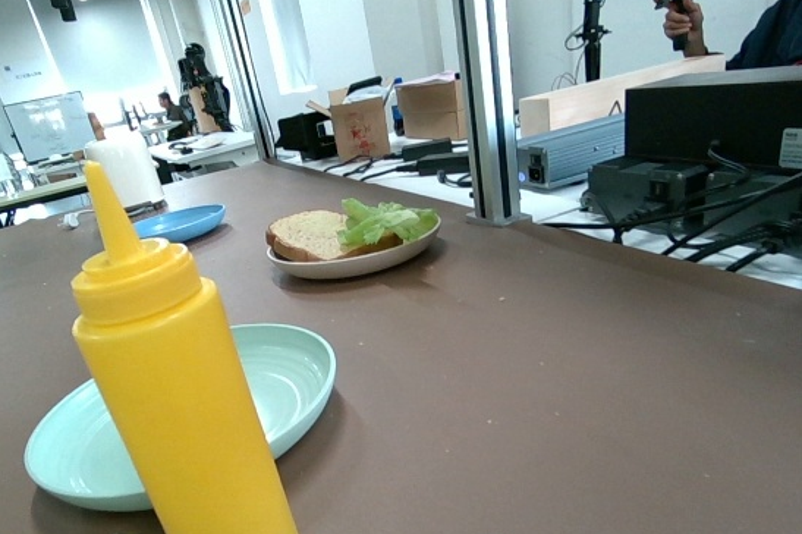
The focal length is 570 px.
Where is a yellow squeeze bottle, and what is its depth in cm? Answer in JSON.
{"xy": [153, 335], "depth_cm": 17.0}
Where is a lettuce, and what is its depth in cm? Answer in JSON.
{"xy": [368, 223], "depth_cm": 58.5}
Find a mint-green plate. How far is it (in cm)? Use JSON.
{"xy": [78, 459], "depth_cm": 34.4}
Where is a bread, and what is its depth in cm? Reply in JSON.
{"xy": [307, 235], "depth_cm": 64.2}
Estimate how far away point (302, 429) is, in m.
0.31
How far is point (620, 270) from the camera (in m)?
0.47
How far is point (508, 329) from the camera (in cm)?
41.6
